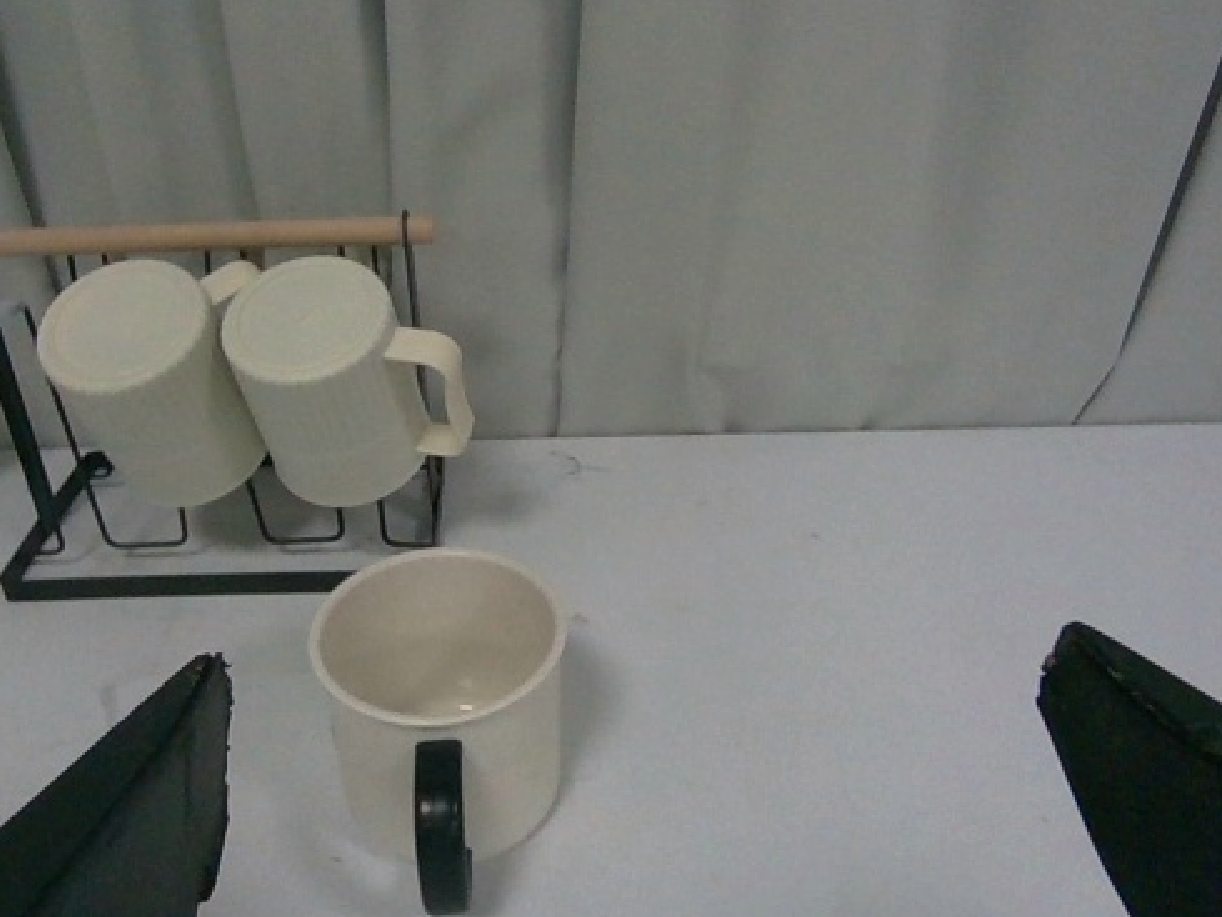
Between saying the rack near (383, 236) is on the photo's right and saying it is on the photo's left, which is the mistake, the second or the first? -> the first
Sharing only one half of the picture, left or right, which half would mostly leave out the rack near (383, 236)? -> right
